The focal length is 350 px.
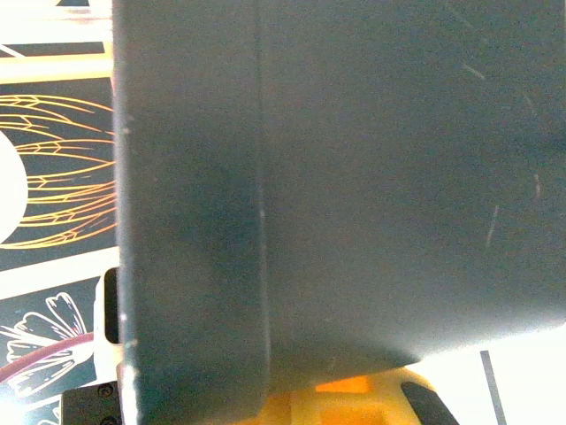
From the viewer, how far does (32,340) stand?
1.845 ft

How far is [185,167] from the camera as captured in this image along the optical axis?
43mm

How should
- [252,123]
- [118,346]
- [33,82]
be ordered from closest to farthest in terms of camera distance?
1. [252,123]
2. [118,346]
3. [33,82]

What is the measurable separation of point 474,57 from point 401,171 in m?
0.02

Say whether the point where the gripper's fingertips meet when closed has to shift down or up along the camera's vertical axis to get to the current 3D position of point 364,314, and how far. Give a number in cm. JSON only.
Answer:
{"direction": "up", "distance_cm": 1.9}

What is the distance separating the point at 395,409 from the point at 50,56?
0.76m

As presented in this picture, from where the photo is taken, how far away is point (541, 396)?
96mm

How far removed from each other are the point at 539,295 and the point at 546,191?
2.0 cm

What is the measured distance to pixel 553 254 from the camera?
6.6cm

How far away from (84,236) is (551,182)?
666 millimetres

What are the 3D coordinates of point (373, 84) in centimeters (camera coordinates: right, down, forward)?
(1.3, -1.9, 5.1)

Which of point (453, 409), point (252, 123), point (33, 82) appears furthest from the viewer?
point (33, 82)

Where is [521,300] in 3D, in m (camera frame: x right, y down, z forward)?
(0.045, 0.016, 0.066)

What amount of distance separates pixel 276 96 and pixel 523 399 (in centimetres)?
11.4

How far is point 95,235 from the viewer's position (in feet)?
1.99

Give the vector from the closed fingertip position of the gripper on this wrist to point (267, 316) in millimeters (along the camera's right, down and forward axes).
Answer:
(-4, -20, -44)

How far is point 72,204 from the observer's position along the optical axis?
0.60 metres

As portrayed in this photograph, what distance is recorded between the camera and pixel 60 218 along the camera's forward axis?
59.1 cm

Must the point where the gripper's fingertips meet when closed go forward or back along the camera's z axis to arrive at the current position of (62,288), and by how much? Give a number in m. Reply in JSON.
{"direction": "forward", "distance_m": 0.490}

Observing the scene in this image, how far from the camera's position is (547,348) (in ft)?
0.30

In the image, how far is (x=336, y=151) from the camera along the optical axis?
0.05 meters

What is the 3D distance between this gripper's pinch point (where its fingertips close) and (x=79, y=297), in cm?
61.5

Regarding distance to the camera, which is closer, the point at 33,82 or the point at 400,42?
the point at 400,42

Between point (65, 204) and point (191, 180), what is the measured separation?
660 millimetres

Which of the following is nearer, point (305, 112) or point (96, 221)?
point (305, 112)

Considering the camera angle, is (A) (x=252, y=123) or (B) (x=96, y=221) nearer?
(A) (x=252, y=123)

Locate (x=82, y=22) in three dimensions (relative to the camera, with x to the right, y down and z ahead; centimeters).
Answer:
(-35.0, -33.9, 60.5)
